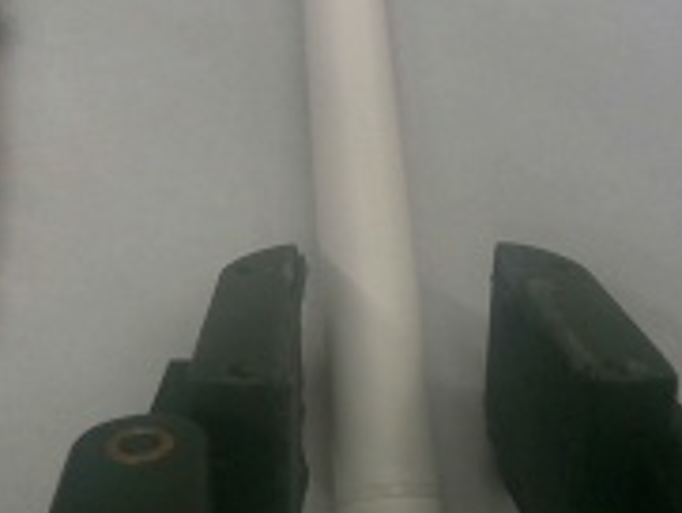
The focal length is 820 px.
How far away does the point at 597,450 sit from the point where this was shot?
It's roughly 71 mm from the lens.
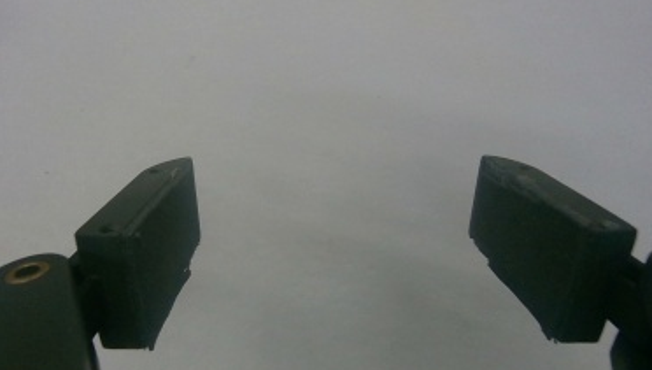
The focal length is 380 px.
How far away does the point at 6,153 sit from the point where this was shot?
It's roughly 159 mm from the lens.
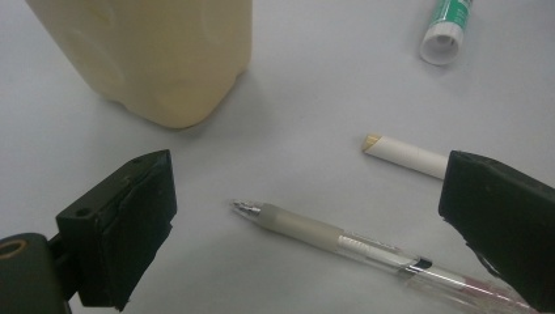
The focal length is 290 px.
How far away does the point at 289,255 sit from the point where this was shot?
It's roughly 134 mm from the lens.
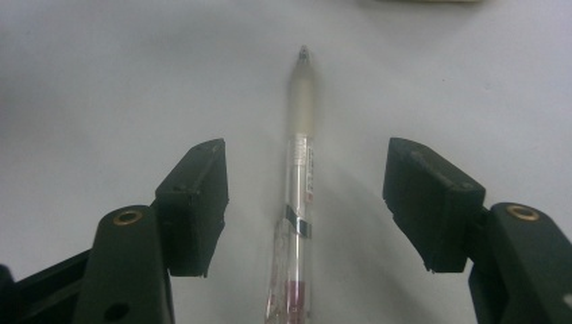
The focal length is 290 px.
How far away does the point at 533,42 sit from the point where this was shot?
It's roughly 146 mm from the lens.
